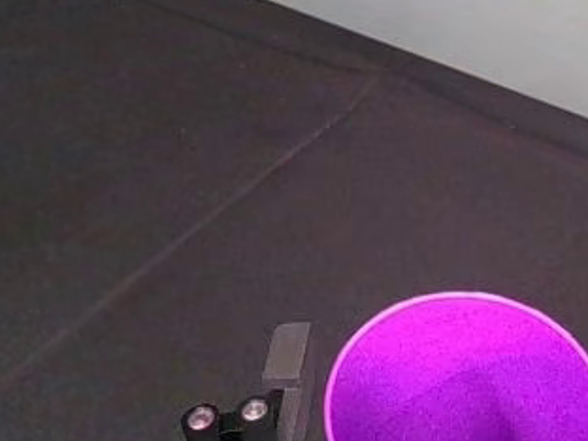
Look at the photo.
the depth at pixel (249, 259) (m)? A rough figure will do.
I'd estimate 0.35 m.
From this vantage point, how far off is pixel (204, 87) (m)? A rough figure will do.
The camera is 0.46 m from pixel (204, 87).
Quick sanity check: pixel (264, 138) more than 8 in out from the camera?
yes
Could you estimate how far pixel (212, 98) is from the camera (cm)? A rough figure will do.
45 cm.
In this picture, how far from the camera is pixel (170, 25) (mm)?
Somewhere near 521 mm.
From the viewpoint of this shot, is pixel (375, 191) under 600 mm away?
yes
